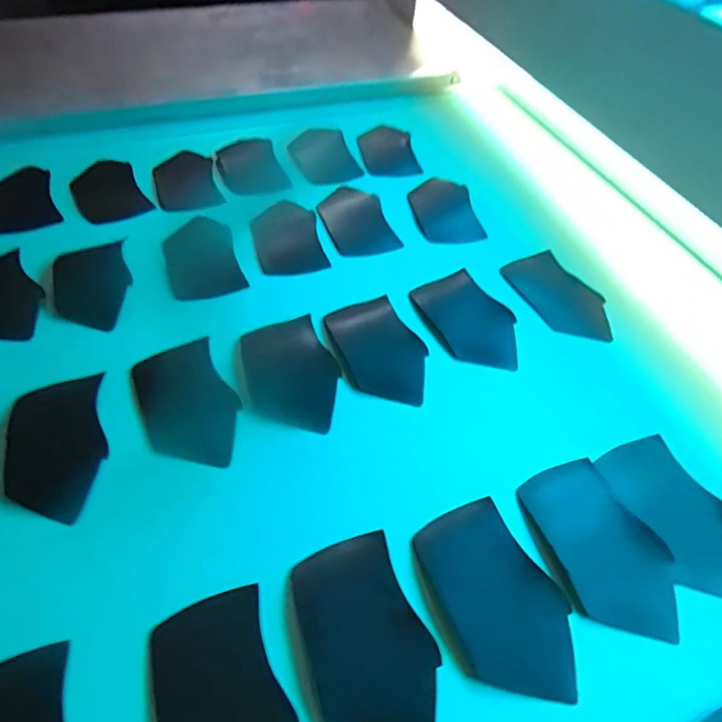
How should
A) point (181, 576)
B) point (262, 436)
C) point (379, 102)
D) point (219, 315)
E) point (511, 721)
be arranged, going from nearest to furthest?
1. point (511, 721)
2. point (181, 576)
3. point (262, 436)
4. point (219, 315)
5. point (379, 102)

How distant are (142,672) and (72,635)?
5.2cm

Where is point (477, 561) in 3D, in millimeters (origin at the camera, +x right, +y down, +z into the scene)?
(82, 141, 382)

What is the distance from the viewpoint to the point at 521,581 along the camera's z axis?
1.221ft

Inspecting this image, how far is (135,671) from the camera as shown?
0.33 metres

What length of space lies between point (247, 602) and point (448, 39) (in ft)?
3.08

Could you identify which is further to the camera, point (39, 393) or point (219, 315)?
point (219, 315)

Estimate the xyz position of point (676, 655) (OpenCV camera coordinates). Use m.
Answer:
(0.203, 0.189, 0.349)

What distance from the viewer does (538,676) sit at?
0.34 metres

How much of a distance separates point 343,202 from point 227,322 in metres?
0.24

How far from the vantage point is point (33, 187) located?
0.64 m

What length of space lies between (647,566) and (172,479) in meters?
0.35

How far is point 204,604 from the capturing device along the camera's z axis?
35.7 centimetres

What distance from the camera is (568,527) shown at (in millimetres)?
403

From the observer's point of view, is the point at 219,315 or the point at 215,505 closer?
the point at 215,505

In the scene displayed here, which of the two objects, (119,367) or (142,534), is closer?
(142,534)

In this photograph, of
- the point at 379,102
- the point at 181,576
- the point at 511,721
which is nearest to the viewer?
the point at 511,721

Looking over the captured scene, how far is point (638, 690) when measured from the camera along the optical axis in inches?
13.22

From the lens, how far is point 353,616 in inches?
14.01

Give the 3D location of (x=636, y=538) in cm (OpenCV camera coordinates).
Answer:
(20.1, 12.9, 39.7)

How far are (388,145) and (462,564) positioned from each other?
578 mm

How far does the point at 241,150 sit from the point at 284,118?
11.1 centimetres

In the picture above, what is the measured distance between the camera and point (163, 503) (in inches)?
15.97
